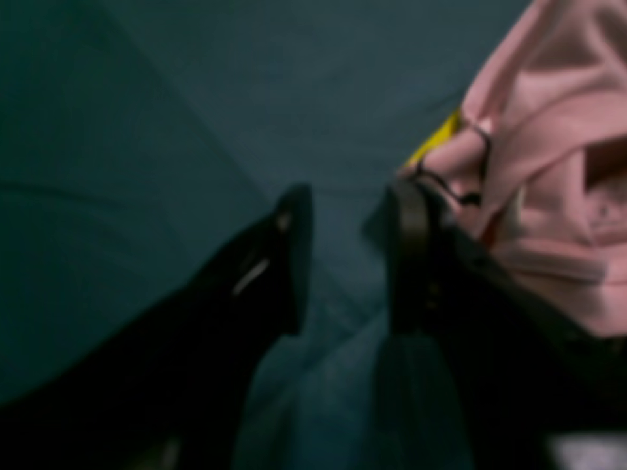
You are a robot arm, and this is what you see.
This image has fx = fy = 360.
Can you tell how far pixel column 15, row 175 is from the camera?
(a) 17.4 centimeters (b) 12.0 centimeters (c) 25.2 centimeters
(a) 17.4 centimeters
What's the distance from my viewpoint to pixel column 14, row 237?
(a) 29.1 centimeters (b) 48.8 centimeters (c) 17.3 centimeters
(c) 17.3 centimeters
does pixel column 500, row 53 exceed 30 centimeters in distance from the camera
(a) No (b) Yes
(a) No
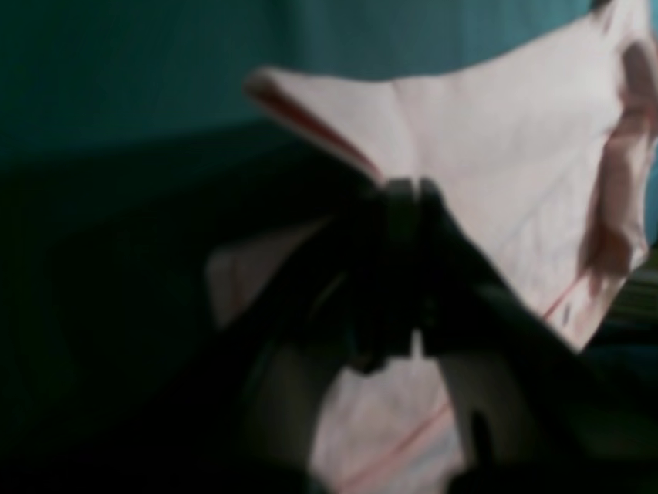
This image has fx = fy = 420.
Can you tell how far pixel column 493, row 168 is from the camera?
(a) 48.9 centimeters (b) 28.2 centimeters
(b) 28.2 centimeters
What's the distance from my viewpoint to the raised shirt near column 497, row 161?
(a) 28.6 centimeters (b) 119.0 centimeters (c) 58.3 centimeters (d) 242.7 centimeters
(a) 28.6 centimeters
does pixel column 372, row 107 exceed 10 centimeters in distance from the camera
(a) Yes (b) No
(a) Yes
